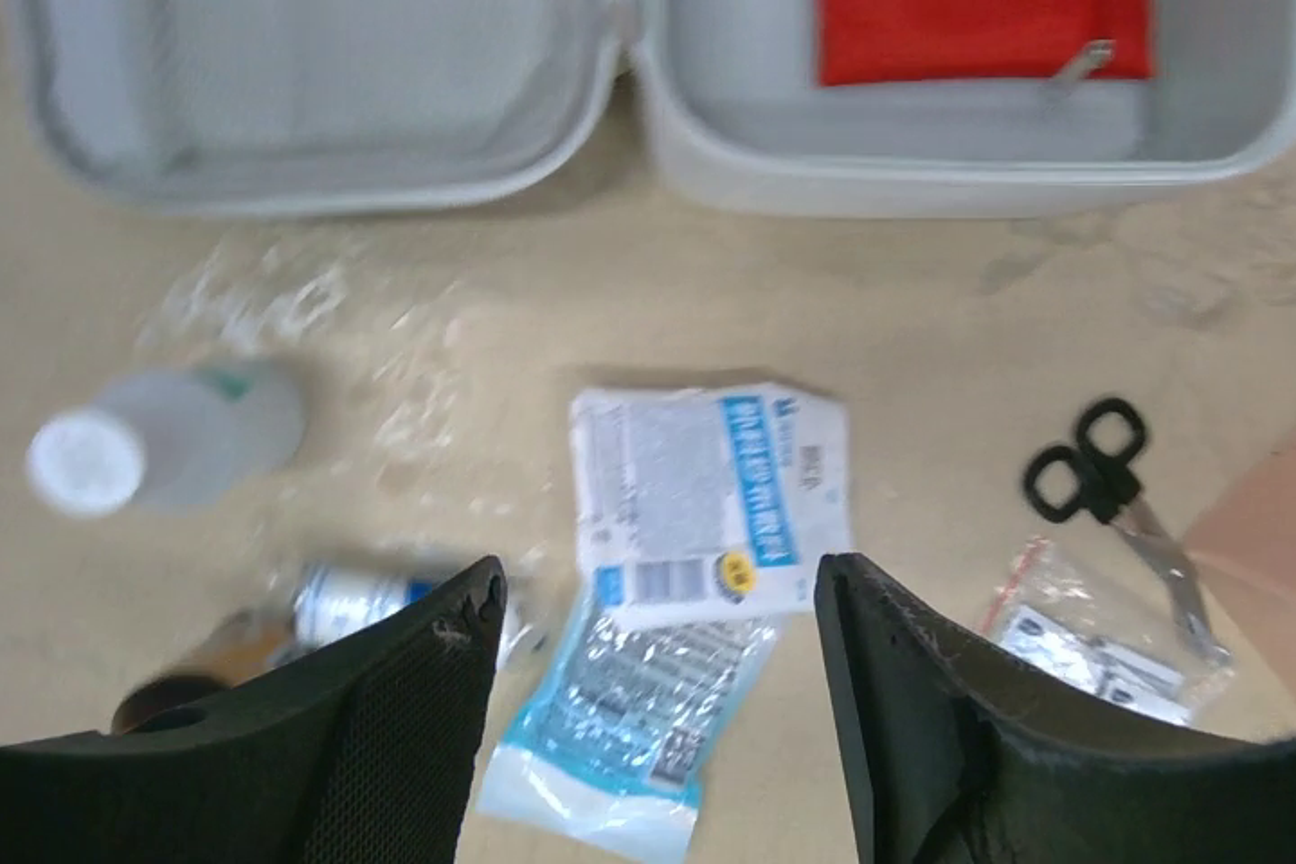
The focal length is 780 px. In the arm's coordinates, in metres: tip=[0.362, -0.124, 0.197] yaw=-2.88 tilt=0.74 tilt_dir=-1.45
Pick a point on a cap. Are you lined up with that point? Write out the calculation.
Cap: pixel (87, 467)
Going straight down, the gripper lands at: (644, 462)
Error right in the picture ≈ -0.153 m
Error up in the picture ≈ 0.011 m
Picture right, in the arm's axes = (cos(yaw), sin(yaw)) = (cos(-2.88), sin(-2.88)) = (-0.966, -0.259)
Picture up, in the arm's axes = (-sin(yaw), cos(yaw)) = (0.259, -0.966)
Move = error right × picture right + error up × picture up = -0.153 × (-0.966, -0.259) + 0.011 × (0.259, -0.966) = (0.151, 0.029) m
Target = tip + move = (0.362, -0.124) + (0.151, 0.029) = (0.513, -0.095) m
Distance to move = √(0.151² + 0.029²) = 0.154 m
Lined up (within 0.02 m)? 0.154 ≥ 0.02, so no
